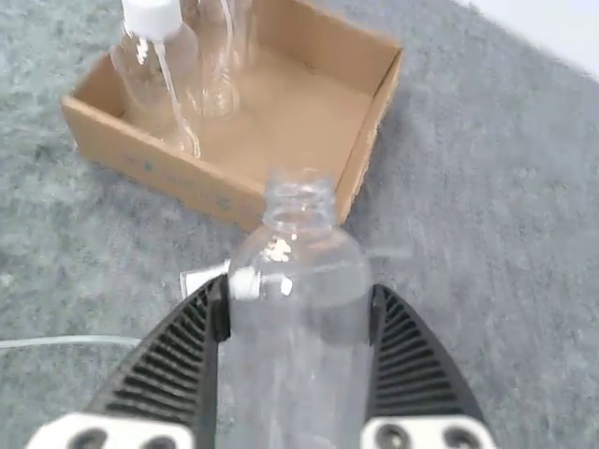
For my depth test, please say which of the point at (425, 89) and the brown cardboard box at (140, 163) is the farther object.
The point at (425, 89)
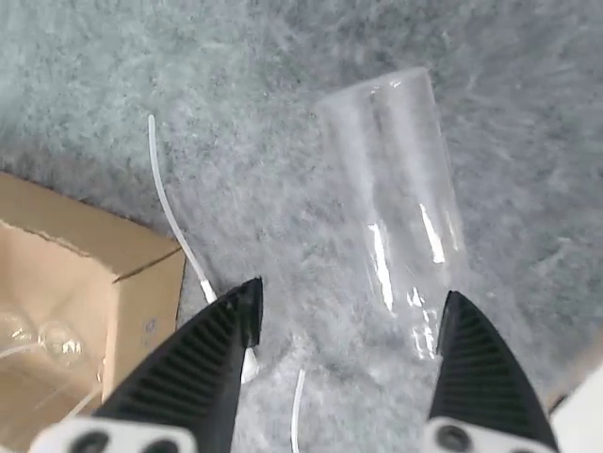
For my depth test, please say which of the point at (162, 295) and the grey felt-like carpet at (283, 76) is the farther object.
The point at (162, 295)
